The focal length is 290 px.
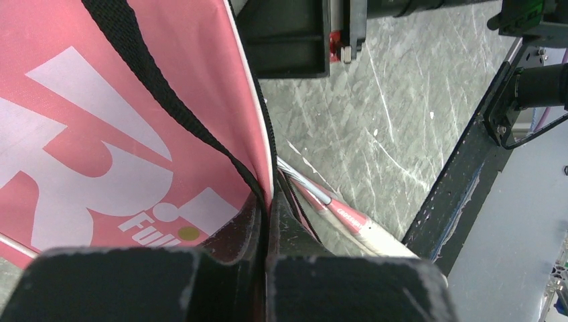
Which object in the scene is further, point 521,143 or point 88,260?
point 521,143

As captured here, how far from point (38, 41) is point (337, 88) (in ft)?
0.769

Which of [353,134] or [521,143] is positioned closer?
[353,134]

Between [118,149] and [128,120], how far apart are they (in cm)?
2.0

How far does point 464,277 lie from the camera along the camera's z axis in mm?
453

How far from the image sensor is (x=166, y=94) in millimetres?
160

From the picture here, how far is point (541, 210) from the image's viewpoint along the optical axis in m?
0.590

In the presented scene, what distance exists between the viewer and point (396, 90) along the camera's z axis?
0.338 meters

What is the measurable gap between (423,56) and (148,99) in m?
0.327

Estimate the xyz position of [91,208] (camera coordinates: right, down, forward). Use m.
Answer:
(-0.125, 0.030, 0.187)

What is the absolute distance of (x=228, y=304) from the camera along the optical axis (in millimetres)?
54

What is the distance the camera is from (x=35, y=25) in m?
0.159

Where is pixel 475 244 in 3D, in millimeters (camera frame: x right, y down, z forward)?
(310, 131, 461)

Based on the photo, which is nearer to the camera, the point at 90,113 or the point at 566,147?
the point at 90,113

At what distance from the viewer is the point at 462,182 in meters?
0.427

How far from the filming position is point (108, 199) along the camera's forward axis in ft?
0.622

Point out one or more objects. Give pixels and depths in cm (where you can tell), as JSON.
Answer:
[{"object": "racket", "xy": [351, 218], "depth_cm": 30.8}, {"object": "black strap", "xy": [158, 89]}, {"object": "tabletop", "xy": [376, 121], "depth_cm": 32.5}]

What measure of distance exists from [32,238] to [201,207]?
10.3cm
